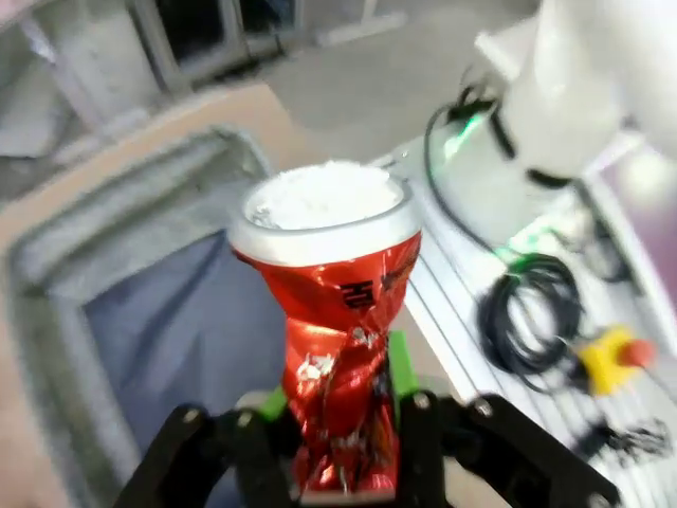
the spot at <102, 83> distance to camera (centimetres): 106.0
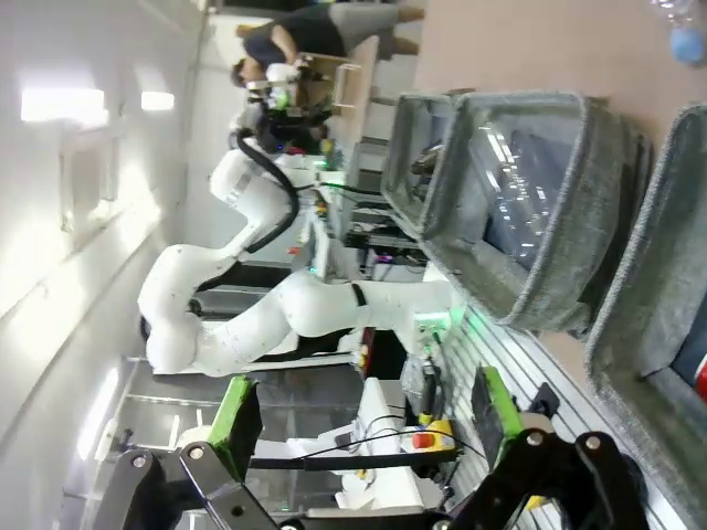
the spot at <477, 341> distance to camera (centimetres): 82.6
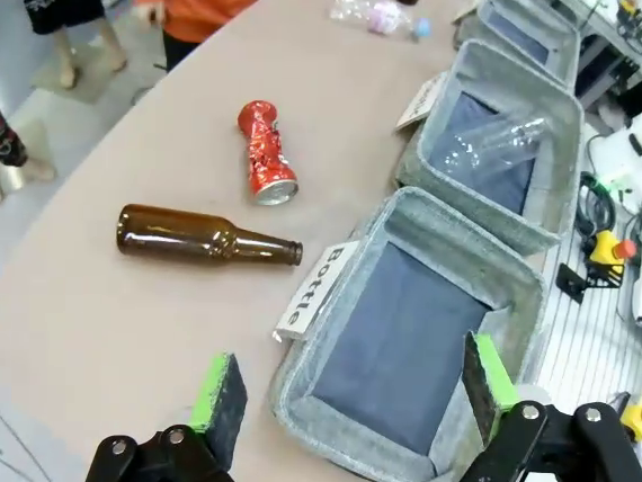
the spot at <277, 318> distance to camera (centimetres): 43.1
